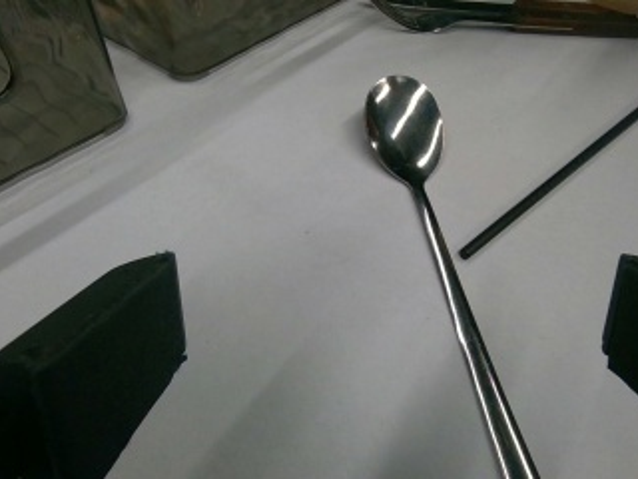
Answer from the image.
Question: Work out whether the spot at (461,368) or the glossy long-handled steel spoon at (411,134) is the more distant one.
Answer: The glossy long-handled steel spoon at (411,134) is deeper.

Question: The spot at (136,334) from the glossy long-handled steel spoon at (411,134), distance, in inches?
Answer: Close to 5.7 inches.

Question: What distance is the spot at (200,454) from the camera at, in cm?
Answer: Somewhere near 11.6 centimeters.

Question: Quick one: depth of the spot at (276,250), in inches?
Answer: I'd say 6.2 inches.

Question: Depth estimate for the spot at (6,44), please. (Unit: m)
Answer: Roughly 0.141 meters.

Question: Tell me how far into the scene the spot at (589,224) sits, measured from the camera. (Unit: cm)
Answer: It's 17.3 centimeters away.

